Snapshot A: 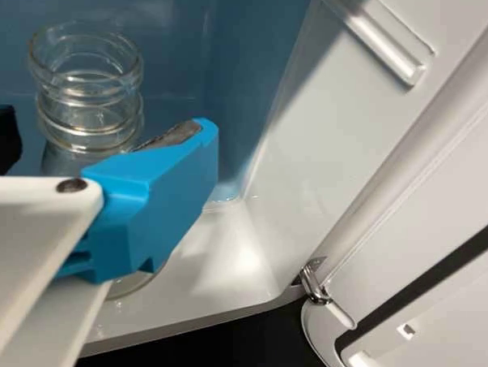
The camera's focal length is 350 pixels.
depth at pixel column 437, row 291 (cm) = 14.5
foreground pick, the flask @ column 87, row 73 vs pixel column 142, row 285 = flask @ column 87, row 73
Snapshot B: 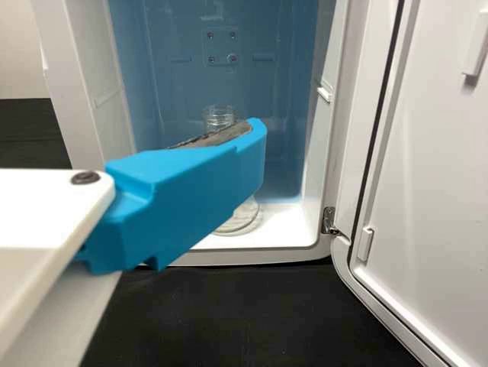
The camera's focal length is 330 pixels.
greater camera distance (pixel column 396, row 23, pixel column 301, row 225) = pixel column 301, row 225
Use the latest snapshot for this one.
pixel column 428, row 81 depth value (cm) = 20.8
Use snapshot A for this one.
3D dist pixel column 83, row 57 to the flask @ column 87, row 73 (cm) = 1.0
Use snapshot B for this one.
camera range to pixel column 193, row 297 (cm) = 33.4
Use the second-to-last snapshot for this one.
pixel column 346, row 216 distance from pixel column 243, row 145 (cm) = 10.1
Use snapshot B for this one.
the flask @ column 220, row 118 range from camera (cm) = 31.6
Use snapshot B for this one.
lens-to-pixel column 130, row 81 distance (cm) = 36.2
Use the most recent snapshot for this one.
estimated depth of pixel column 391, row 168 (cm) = 25.0
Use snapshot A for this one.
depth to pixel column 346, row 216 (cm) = 16.1
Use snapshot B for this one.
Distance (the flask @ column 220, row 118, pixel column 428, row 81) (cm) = 17.4
